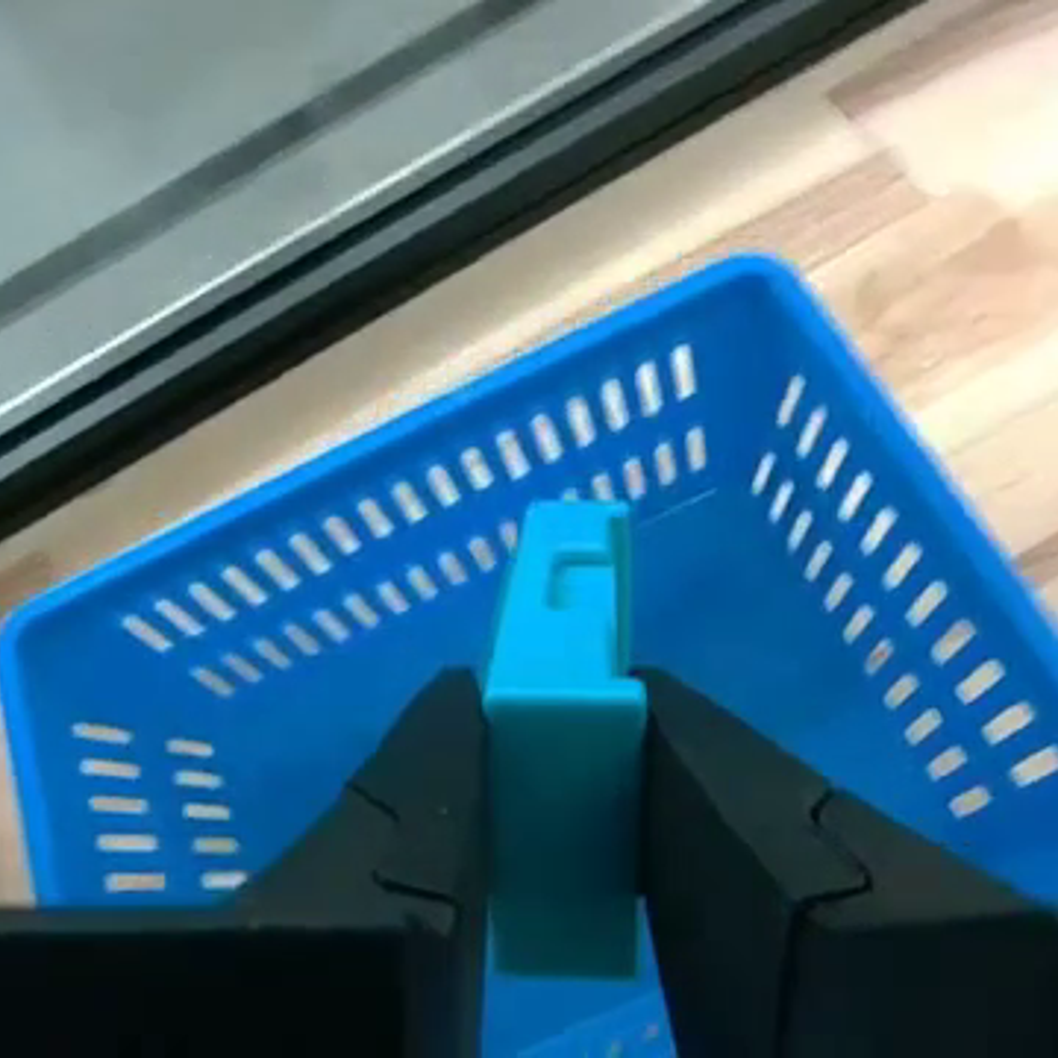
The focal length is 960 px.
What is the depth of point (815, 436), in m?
0.162
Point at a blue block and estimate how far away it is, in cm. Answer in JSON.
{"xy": [565, 703], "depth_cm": 8.7}
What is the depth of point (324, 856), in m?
0.064
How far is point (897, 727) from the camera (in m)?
0.174
